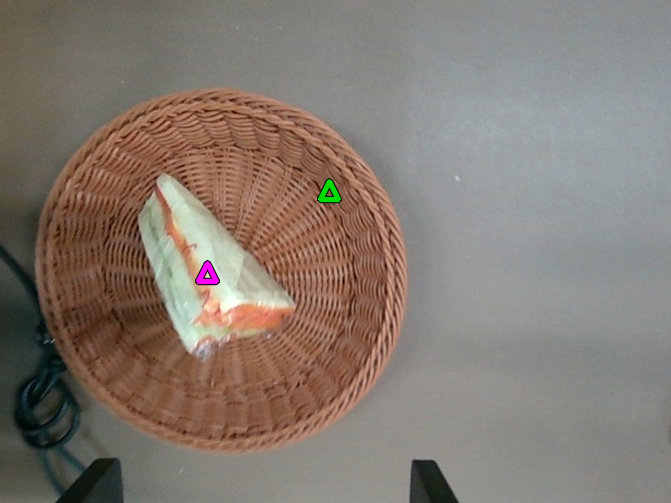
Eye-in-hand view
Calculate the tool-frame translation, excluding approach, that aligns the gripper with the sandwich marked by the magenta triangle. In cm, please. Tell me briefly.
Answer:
Just 5.3 centimeters to the left and 4.9 centimeters up.
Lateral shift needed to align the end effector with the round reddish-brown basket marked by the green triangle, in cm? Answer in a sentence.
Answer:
I'd say 3.2 centimeters to the right.
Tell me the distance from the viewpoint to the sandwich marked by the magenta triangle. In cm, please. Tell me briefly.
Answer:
About 32.9 centimeters from the camera.
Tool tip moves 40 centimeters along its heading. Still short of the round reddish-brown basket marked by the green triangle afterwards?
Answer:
no
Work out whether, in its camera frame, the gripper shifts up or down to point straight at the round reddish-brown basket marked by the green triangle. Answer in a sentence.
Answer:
Go up to aim at the round reddish-brown basket marked by the green triangle.
